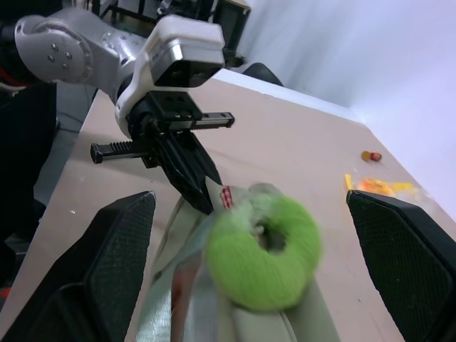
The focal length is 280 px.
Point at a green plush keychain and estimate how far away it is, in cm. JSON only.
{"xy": [261, 281], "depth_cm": 13.7}
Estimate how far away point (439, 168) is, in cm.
62.9
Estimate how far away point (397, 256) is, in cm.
7.4
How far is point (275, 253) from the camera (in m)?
0.152
